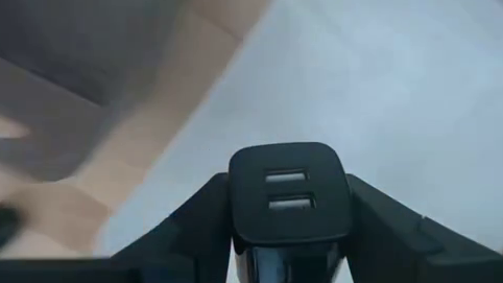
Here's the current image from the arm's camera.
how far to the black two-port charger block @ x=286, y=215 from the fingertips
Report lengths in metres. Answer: 0.026 m from the fingertips.
